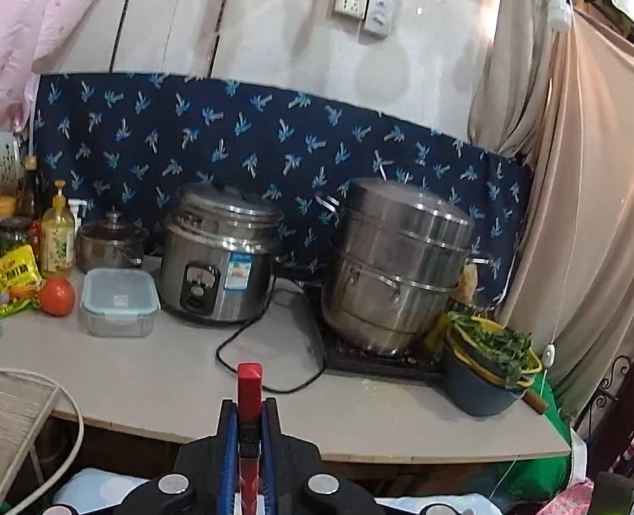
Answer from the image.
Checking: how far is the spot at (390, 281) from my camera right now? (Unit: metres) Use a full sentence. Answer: The spot at (390, 281) lies at roughly 0.684 metres from the camera.
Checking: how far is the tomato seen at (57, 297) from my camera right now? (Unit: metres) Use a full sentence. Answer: The tomato seen at (57, 297) lies at roughly 0.601 metres from the camera.
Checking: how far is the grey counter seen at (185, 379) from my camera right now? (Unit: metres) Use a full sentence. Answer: The grey counter seen at (185, 379) lies at roughly 0.574 metres from the camera.
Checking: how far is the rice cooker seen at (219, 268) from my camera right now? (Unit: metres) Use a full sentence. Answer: The rice cooker seen at (219, 268) lies at roughly 0.702 metres from the camera.
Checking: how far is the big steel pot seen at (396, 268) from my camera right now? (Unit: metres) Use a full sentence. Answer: The big steel pot seen at (396, 268) lies at roughly 0.690 metres from the camera.
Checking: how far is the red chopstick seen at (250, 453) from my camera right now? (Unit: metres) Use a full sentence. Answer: The red chopstick seen at (250, 453) lies at roughly 0.109 metres from the camera.
